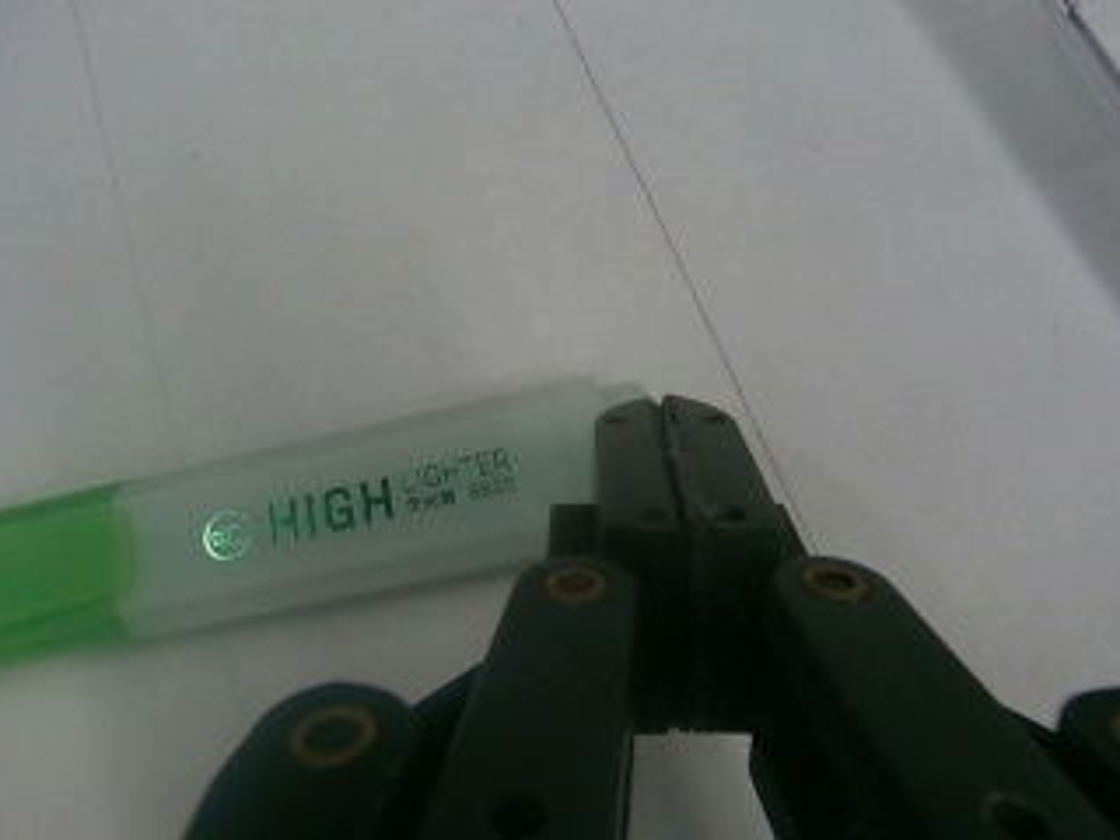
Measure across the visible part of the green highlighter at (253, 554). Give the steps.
True size ≈ 2.4 cm
Edge pixels: (232, 461), (266, 611)
Size in pixels = √((266 - 232)² + (611 - 461)²) = 154 px
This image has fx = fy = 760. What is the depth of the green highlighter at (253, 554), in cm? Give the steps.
Depth = focal length · true size / size in pixels = 760 · 2.4 / 154 = 11.8 cm
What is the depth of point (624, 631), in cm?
6.4
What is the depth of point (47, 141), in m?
0.147
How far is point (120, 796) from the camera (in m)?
0.115
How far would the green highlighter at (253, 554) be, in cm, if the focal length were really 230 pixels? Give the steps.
Depth = focal length · true size / size in pixels = 230 · 2.4 / 154 = 3.6 cm
